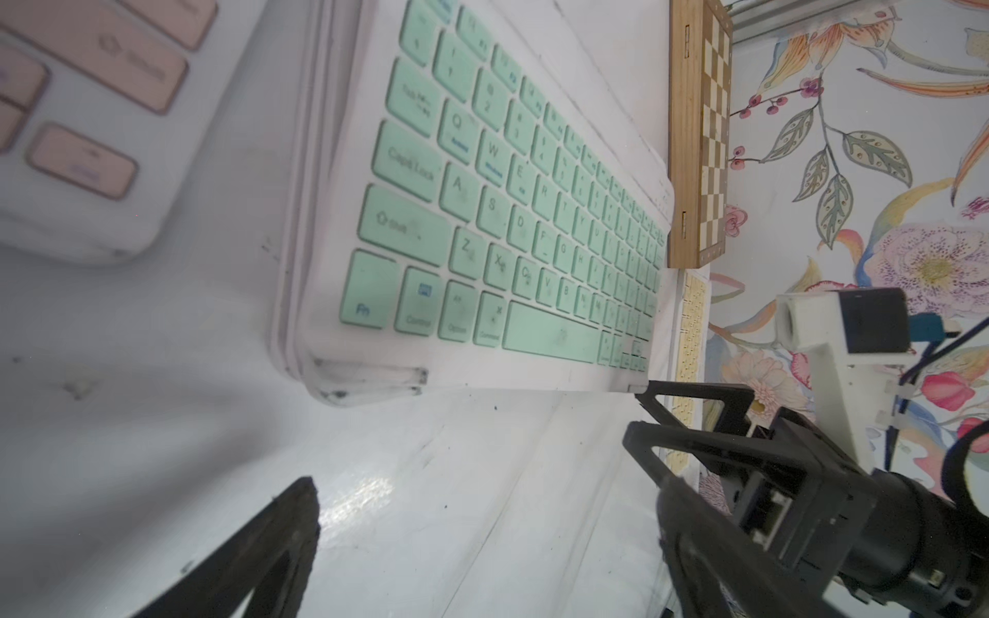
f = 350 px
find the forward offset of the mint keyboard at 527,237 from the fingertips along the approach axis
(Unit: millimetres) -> 75
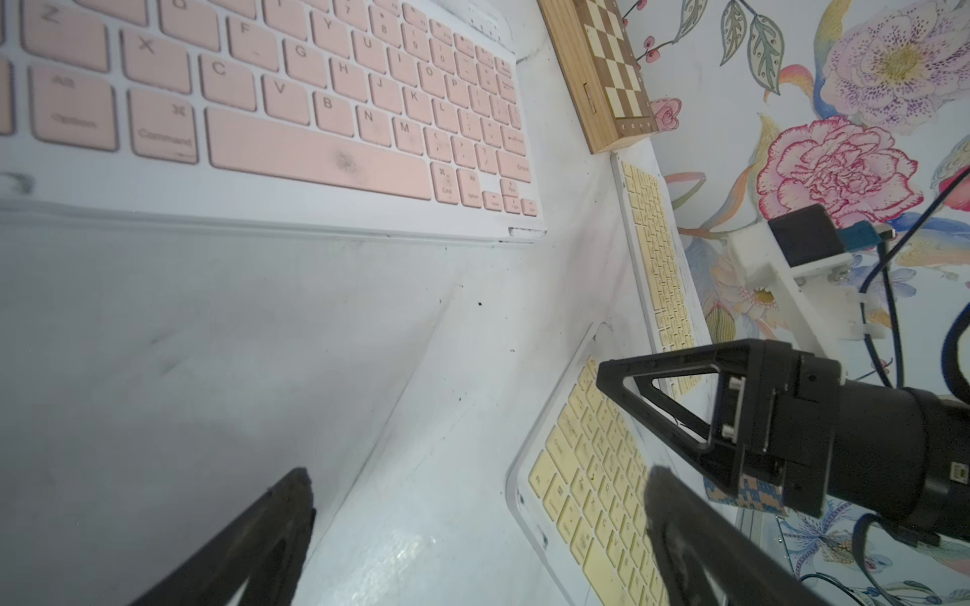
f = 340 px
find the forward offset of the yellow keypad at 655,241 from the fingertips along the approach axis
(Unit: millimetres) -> 298
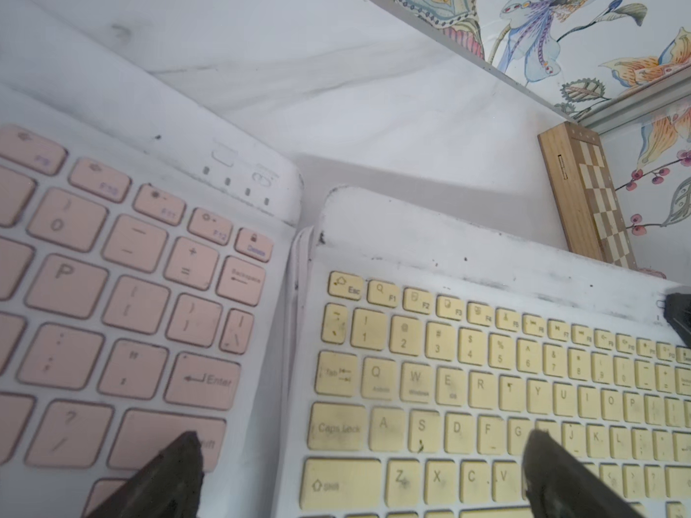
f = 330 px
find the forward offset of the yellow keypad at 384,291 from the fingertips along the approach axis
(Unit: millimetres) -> 53
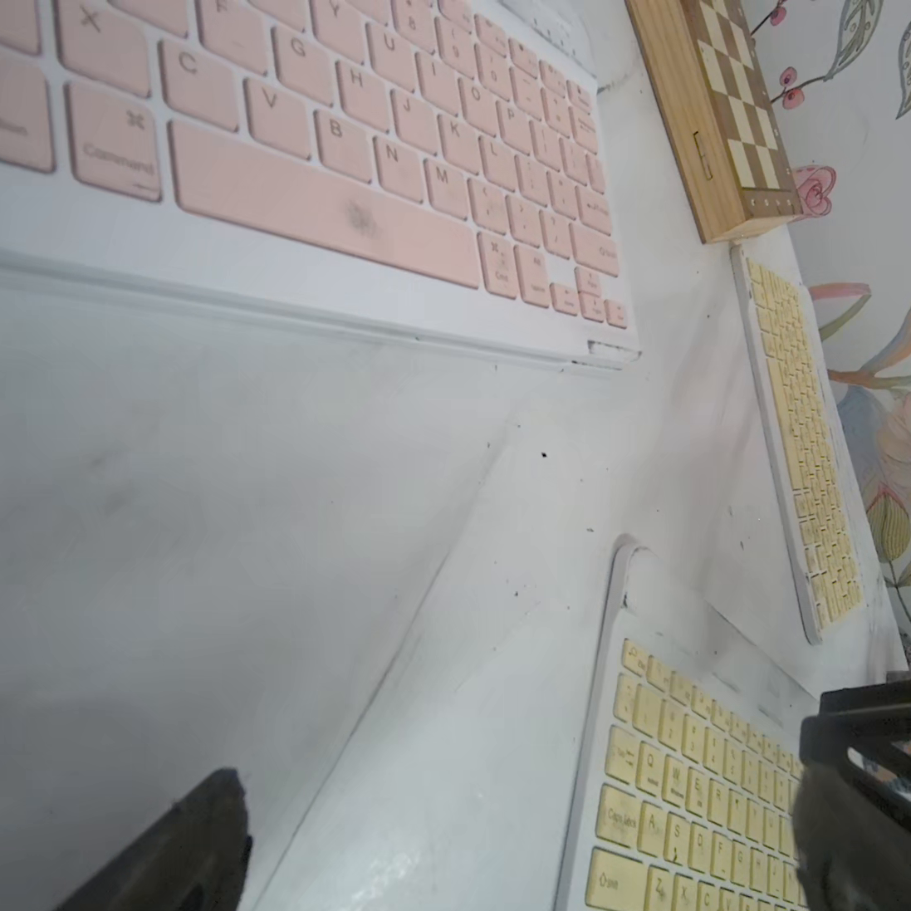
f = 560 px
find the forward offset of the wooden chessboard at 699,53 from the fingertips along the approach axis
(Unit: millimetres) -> 308
